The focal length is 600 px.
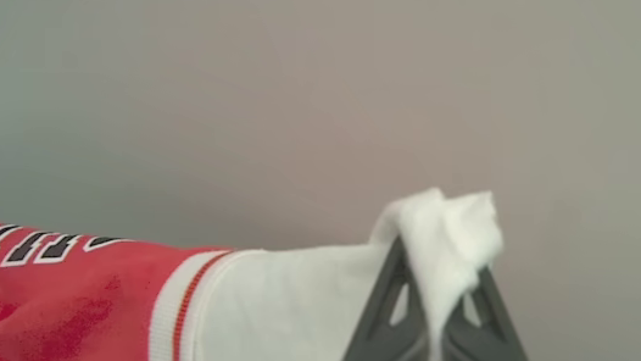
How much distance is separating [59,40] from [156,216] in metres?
0.184

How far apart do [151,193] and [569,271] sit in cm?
39.4

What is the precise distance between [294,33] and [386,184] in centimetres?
12.8

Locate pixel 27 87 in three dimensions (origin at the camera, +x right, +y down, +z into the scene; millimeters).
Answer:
(-270, -86, 602)

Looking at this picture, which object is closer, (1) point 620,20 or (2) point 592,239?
(1) point 620,20

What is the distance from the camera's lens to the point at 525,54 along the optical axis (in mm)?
339

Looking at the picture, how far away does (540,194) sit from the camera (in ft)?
1.280

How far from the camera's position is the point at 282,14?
0.410 metres

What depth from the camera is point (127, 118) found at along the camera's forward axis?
0.556 meters

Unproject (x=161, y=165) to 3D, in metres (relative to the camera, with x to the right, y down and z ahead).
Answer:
(-0.142, -0.013, 0.571)

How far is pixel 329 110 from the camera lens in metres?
0.438

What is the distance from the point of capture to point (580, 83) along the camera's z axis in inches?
13.11

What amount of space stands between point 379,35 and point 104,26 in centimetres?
24.0

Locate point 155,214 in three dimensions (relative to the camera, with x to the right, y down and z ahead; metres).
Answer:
(-0.161, 0.034, 0.623)

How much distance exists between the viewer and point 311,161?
0.476 metres

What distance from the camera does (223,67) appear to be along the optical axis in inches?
18.28

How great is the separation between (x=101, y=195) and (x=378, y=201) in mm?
325

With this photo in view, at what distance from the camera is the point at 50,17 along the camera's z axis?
525 mm

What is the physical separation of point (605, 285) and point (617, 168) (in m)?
0.101
